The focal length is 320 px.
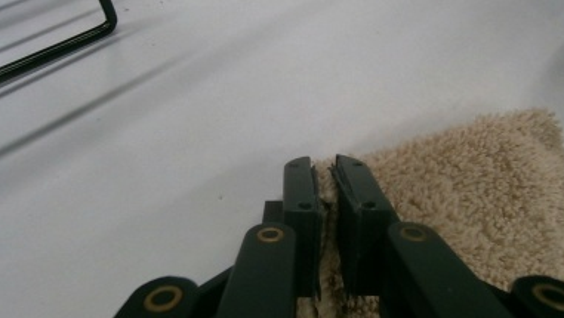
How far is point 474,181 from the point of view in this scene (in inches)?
3.98

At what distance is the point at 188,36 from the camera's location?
0.140 meters

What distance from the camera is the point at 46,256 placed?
9.9 centimetres

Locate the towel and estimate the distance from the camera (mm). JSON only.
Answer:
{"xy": [478, 194], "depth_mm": 99}

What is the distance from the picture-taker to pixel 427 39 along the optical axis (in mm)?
160

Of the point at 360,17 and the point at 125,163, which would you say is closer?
the point at 125,163

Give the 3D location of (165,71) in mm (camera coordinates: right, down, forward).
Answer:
(-47, -35, 131)

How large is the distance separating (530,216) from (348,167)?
61 mm

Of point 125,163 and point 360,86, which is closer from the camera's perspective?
point 125,163

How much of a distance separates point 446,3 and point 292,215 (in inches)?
6.47

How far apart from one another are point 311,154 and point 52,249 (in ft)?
0.301

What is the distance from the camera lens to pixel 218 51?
13.9 cm

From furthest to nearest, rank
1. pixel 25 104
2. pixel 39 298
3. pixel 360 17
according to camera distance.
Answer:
1. pixel 360 17
2. pixel 25 104
3. pixel 39 298

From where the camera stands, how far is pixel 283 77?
0.138 metres

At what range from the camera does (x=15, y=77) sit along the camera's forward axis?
12.1cm

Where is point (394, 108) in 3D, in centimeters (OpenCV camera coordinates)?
(4.9, -2.2, 14.0)

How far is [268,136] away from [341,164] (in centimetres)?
4.1

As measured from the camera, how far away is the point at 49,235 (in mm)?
102
